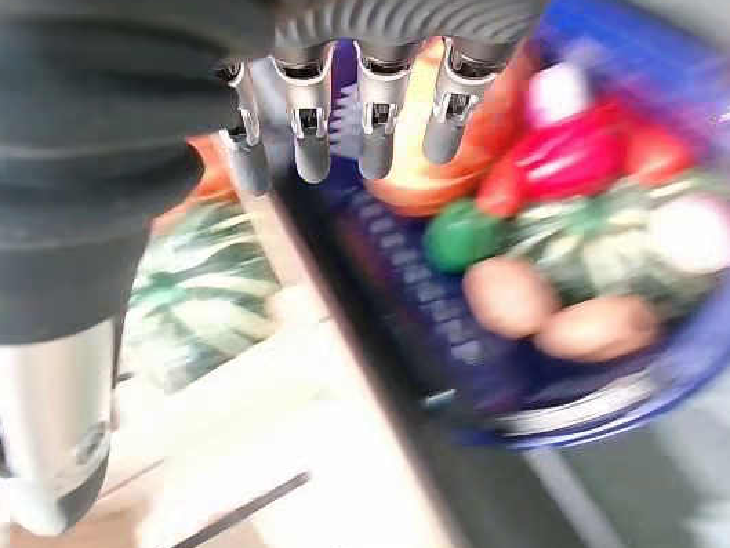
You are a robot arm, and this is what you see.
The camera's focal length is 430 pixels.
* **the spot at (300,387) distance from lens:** 429 millimetres
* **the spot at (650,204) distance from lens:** 396 millimetres
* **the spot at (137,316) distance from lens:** 427 millimetres
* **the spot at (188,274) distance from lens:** 426 millimetres
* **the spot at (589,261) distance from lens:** 420 millimetres
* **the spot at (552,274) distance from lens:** 434 millimetres
